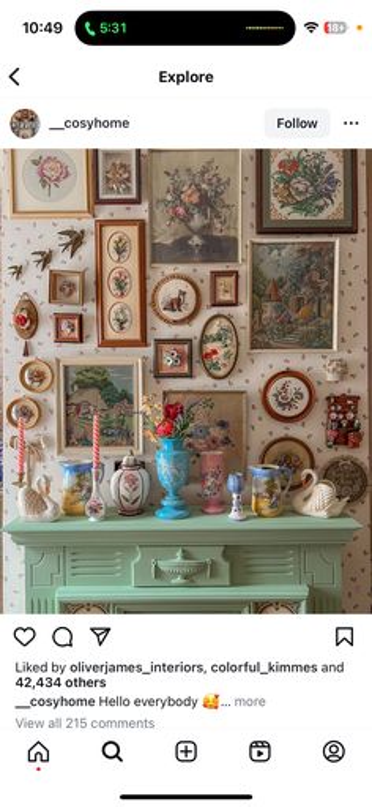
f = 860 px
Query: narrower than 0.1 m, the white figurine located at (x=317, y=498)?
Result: no
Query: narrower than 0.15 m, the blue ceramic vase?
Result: yes
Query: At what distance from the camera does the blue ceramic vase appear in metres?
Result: about 3.06 m
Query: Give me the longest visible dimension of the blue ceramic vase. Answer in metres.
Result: about 0.29 m
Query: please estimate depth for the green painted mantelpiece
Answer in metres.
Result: about 2.93 m
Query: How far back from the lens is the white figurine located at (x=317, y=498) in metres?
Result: about 3.07 m
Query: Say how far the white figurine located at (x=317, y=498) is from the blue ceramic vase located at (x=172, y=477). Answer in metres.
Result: about 0.52 m
